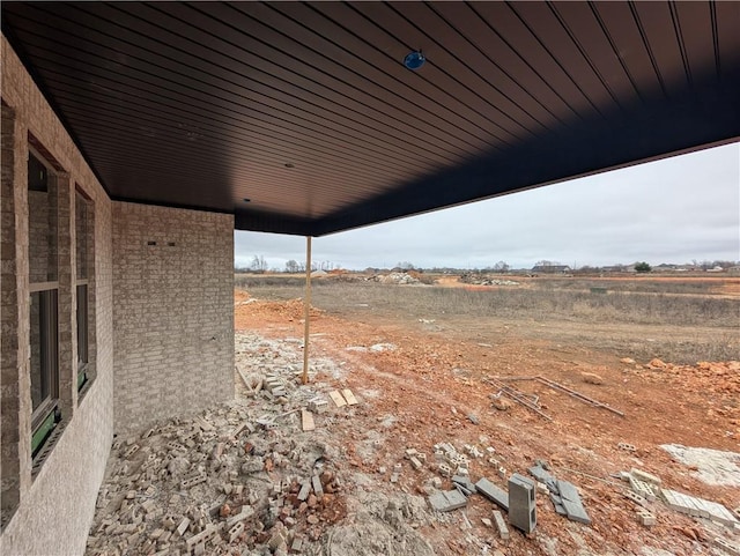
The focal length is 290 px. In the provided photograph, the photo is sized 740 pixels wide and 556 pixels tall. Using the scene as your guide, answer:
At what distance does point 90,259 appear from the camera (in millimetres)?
2982

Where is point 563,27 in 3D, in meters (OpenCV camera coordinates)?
(0.88, -1.13, 1.29)

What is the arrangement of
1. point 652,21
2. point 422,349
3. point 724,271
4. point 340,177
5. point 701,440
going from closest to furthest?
point 652,21 → point 340,177 → point 701,440 → point 422,349 → point 724,271

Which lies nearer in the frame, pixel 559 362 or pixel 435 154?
pixel 435 154

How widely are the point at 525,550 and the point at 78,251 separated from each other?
505 centimetres

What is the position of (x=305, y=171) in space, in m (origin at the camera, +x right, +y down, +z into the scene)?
(-0.70, -1.16, 3.11)

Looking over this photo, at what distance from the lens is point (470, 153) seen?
2607mm

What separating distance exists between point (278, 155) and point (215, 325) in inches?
141

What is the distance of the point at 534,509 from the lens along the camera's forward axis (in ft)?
8.89

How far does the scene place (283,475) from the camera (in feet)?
10.9

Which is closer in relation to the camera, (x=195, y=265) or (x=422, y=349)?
(x=195, y=265)

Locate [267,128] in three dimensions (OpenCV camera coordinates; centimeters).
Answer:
(-78, -113, 217)

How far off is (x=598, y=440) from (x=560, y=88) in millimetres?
4847

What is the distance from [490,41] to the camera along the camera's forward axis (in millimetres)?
1376

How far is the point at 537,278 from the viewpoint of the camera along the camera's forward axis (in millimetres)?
31719

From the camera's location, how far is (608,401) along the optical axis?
17.7 feet

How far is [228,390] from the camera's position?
16.7 feet

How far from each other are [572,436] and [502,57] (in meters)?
5.09

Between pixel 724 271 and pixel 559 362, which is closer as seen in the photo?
pixel 559 362

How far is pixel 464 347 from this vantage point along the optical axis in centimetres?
861

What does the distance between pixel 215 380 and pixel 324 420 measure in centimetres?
207

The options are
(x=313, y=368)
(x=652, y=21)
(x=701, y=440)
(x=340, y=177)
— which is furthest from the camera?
(x=313, y=368)

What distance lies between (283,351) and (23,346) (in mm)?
7057
